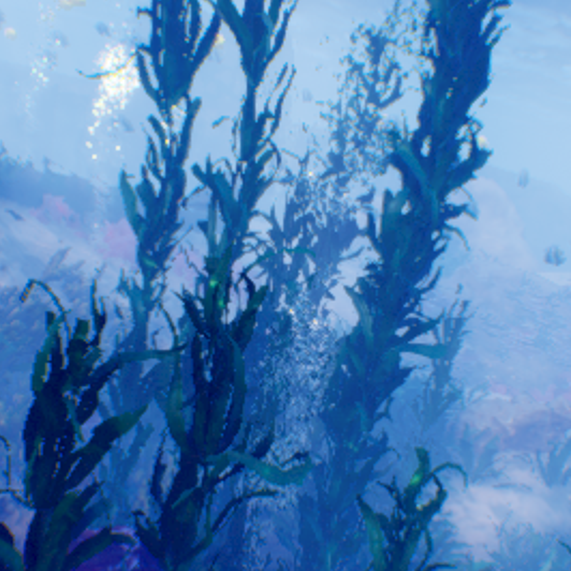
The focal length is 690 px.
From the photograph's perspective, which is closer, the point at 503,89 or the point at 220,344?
the point at 220,344

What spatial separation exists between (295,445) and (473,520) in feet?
10.9

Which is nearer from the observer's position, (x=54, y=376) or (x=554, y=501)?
(x=54, y=376)

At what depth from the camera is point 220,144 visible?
36832mm

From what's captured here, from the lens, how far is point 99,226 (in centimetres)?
1827

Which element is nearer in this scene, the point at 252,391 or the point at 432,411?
the point at 252,391

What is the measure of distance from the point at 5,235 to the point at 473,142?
11373 millimetres

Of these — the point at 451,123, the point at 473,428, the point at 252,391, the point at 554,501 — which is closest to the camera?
the point at 451,123

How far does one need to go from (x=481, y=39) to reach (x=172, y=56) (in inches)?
117

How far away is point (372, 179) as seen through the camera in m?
35.9

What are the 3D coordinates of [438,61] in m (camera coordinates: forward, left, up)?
(6.63, -1.45, 2.08)

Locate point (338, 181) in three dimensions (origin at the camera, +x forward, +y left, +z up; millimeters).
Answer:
(9746, -739, 1414)

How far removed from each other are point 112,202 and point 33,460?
15.9 m

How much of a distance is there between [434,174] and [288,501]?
5529 mm

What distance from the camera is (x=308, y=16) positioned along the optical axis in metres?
42.6

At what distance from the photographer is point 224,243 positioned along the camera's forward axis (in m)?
6.66

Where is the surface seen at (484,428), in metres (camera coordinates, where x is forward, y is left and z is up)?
(13.31, -3.91, -2.85)

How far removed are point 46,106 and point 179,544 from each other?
3648cm

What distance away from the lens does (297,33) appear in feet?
166

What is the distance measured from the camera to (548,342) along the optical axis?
68.6 feet

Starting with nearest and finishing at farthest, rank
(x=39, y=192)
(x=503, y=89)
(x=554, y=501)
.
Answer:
(x=554, y=501), (x=39, y=192), (x=503, y=89)

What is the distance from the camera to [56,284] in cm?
1519

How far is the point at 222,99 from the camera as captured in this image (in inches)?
1523
